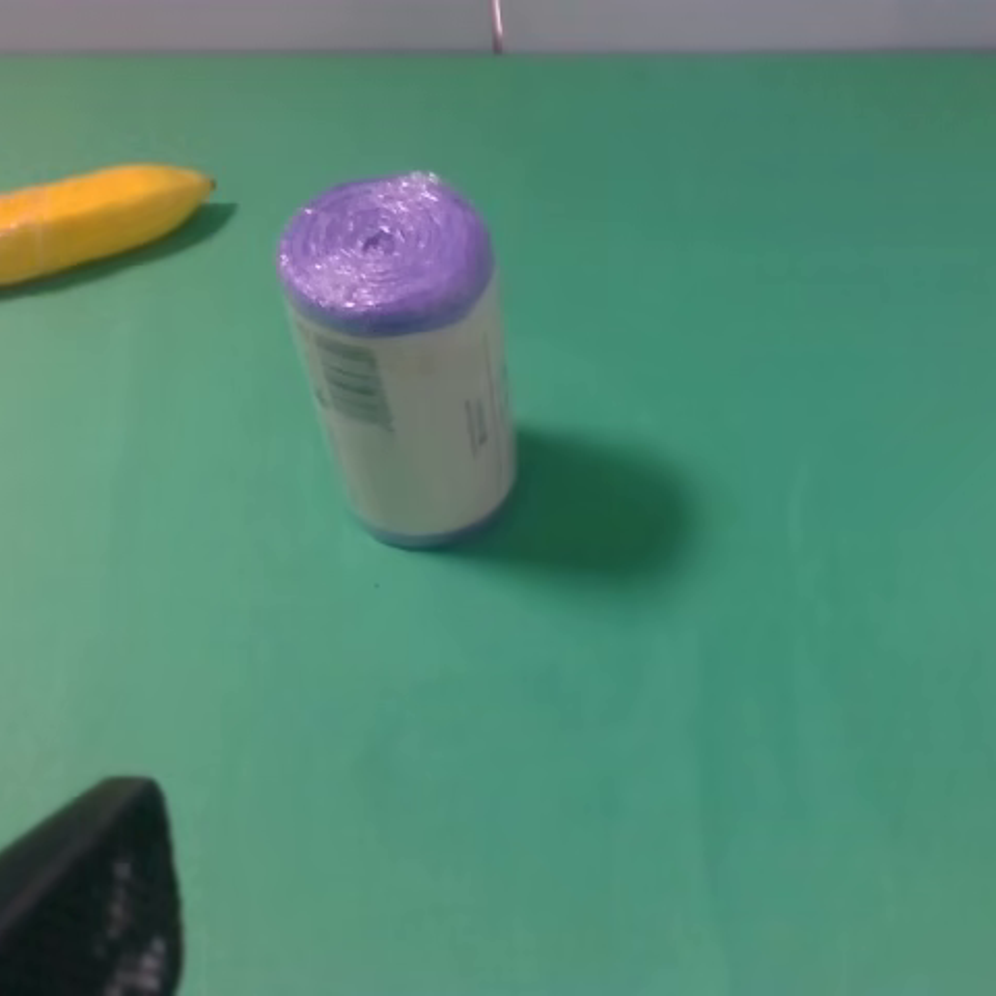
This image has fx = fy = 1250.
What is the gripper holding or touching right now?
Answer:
Nothing that can be seen
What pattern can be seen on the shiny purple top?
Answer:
It has a spiral of rings winding around the centre.
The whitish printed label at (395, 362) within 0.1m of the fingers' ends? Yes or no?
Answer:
No.
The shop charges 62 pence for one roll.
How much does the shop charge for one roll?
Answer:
62 pence
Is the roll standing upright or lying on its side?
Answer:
Standing upright
